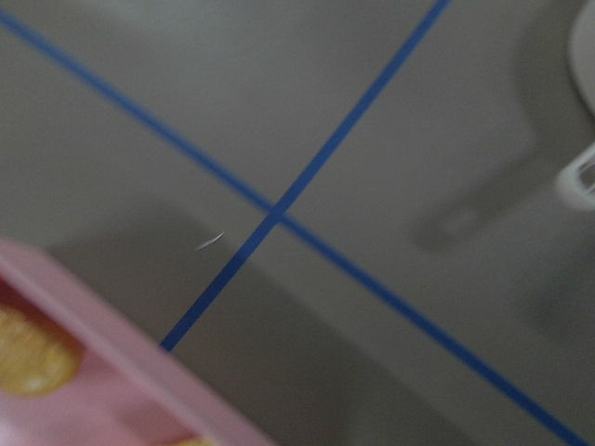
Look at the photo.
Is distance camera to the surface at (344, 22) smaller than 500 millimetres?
yes
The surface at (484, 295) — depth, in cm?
33.9 centimetres
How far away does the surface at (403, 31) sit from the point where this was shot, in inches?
15.0 inches
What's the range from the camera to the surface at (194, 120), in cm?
35.8 centimetres
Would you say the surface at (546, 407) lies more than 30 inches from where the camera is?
no
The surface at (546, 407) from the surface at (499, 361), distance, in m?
0.047 metres
